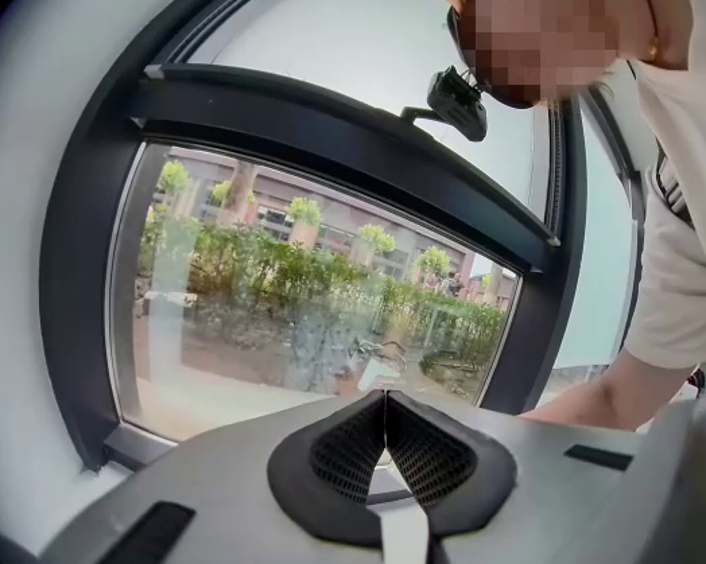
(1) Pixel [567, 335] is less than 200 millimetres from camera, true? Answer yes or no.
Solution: no
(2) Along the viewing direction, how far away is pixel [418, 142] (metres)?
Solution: approximately 0.252 metres
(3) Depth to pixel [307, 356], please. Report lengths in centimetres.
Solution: approximately 36.6 centimetres
